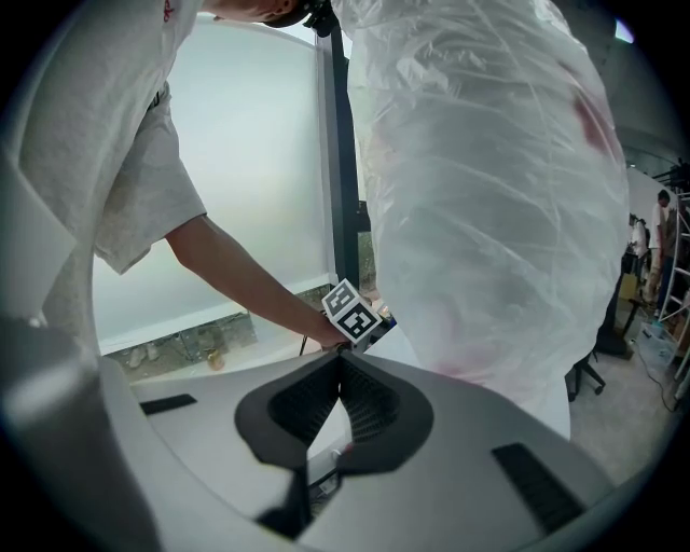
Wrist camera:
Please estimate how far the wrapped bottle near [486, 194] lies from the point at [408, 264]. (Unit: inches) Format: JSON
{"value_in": 2.1}
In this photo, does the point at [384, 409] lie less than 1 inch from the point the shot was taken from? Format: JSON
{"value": false}
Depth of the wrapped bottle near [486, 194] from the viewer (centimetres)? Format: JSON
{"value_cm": 5.1}
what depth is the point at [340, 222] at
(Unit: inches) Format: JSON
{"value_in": 23.7}
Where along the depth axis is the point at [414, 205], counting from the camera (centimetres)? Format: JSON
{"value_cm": 7.2}
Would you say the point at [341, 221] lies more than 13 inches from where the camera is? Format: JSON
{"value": true}
